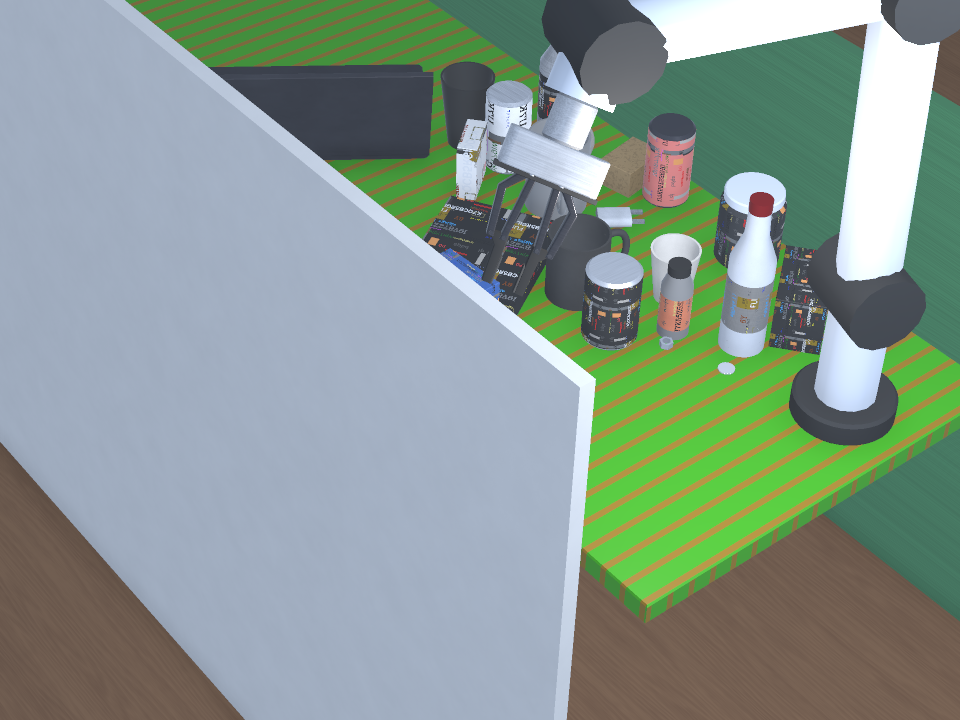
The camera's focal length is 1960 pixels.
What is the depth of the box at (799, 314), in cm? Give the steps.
Actual span ≈ 14.0 cm
Opposite edges: (794, 350), (811, 249)
Span in pixels = √((811 − 794)² + (350 − 249)²) = 102 px
Distance from the camera = focal length × actual span / span in pixels = 1960 × 14.0 / 102 = 269.0 cm
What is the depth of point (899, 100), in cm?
211.1
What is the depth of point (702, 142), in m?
3.255
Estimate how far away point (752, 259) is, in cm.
244.3
